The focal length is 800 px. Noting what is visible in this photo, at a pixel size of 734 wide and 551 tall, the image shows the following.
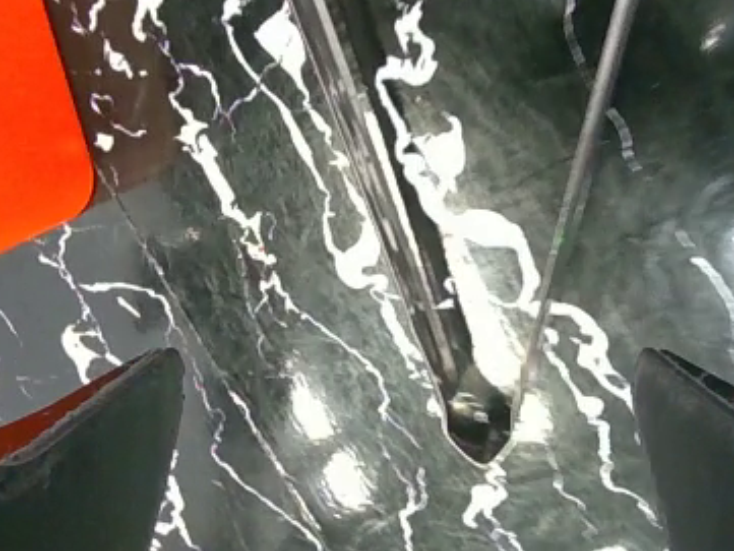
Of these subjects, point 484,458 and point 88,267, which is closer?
point 484,458

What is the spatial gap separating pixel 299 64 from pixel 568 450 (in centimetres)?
15.9

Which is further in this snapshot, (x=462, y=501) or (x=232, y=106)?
(x=462, y=501)

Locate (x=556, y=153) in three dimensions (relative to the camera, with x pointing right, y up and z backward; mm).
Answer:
(57, 37, -237)

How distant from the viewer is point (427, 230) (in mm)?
260

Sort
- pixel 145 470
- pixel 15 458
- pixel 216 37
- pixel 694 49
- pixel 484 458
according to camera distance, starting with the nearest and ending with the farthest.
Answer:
pixel 15 458 → pixel 145 470 → pixel 694 49 → pixel 216 37 → pixel 484 458

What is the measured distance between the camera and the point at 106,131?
0.286m

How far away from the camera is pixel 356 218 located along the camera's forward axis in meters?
0.267

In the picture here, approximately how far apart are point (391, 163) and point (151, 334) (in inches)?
4.86

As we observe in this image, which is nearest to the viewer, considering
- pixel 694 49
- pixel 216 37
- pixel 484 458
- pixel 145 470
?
pixel 145 470

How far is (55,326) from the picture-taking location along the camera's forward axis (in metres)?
0.329

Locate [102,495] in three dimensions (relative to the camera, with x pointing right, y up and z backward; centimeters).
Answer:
(-3.8, -3.1, -11.6)

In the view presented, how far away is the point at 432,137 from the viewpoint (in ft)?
0.813

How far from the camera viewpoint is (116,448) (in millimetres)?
121

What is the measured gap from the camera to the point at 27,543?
0.094 m

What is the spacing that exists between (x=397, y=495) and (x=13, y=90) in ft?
0.642

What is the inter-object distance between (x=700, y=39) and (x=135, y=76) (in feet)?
0.594

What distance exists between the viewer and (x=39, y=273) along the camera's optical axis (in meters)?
0.321

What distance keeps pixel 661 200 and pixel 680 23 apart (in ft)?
0.167

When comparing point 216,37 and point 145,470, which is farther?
point 216,37

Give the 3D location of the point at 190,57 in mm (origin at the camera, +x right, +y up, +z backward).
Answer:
(-58, 72, -265)

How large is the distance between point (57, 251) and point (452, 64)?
173 millimetres

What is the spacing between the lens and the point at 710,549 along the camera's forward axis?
11.1 centimetres
